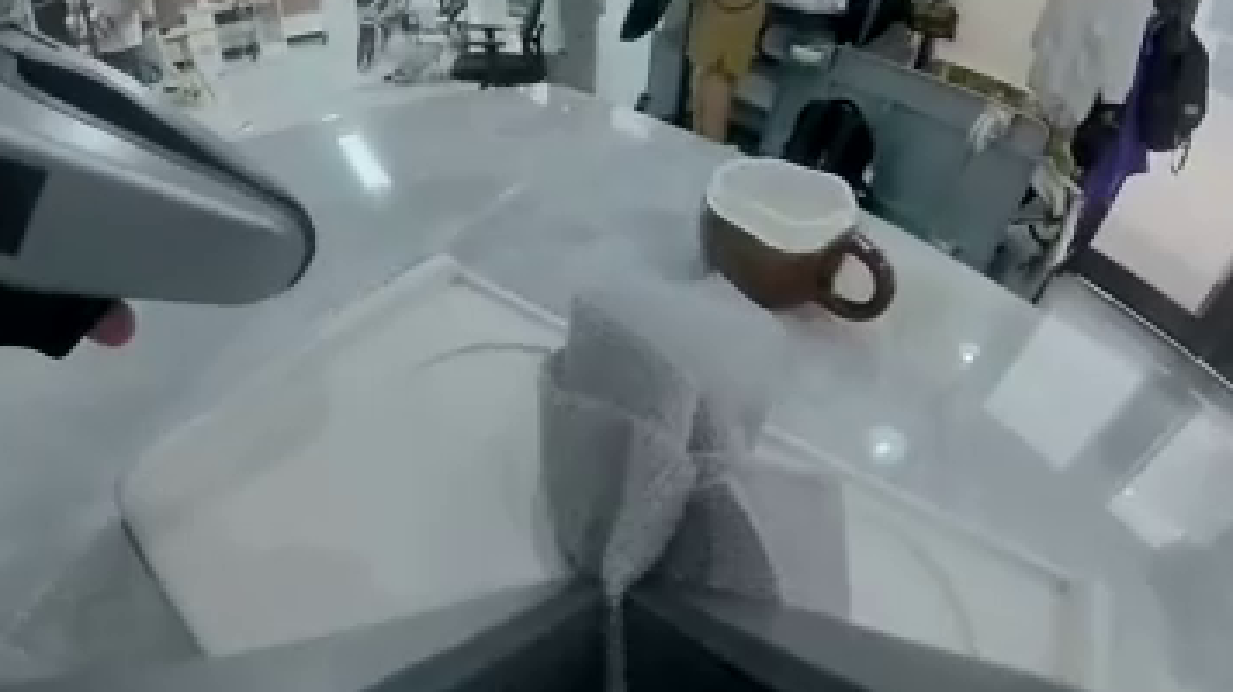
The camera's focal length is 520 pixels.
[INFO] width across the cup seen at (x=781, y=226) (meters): 0.102
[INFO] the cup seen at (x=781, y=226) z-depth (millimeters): 282
